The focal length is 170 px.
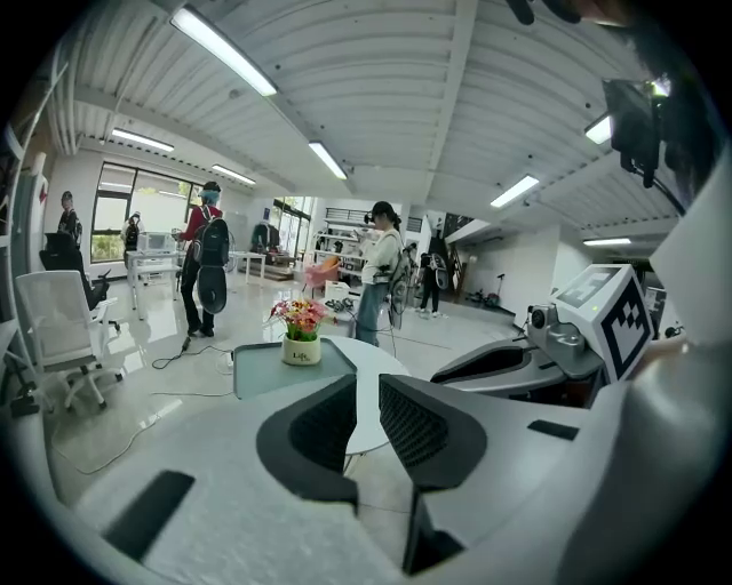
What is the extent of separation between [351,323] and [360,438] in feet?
4.58

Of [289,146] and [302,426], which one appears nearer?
[302,426]

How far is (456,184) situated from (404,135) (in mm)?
1593

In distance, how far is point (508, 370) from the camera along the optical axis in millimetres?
115

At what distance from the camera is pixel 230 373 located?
1109mm

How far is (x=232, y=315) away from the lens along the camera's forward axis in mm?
2050

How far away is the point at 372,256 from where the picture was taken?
4.965 ft

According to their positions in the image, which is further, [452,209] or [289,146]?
[452,209]

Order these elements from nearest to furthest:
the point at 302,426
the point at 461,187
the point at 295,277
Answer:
the point at 302,426, the point at 461,187, the point at 295,277

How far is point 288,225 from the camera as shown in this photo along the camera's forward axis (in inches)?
194.24

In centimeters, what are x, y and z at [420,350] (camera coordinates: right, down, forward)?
(72.6, 79.7, 221.4)

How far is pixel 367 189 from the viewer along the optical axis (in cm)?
402.8

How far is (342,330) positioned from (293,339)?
1203 mm

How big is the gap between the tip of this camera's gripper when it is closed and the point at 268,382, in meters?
0.41

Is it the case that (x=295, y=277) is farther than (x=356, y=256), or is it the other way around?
(x=295, y=277)

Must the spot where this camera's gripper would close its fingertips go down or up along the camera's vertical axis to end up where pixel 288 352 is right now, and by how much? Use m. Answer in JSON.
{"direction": "down", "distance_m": 0.124}

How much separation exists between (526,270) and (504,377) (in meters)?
5.53

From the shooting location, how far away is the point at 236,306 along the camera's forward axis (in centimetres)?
234.0

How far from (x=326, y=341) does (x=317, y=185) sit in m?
4.93

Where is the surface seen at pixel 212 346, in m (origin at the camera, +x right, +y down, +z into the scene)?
(-1.540, 0.553, 1.338)

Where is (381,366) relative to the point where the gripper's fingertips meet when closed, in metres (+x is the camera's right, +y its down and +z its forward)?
(0.041, 0.197, 0.440)

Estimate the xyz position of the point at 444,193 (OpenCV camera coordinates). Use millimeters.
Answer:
(1764, -2232, 3425)

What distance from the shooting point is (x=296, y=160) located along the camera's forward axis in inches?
115.97

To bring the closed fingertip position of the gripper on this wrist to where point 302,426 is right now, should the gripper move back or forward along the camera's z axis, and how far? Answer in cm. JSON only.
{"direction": "back", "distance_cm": 5.0}

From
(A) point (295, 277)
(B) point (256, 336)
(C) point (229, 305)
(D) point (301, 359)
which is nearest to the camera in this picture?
(D) point (301, 359)

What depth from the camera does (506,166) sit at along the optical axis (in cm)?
187.7

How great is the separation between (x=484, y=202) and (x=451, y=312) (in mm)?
2822
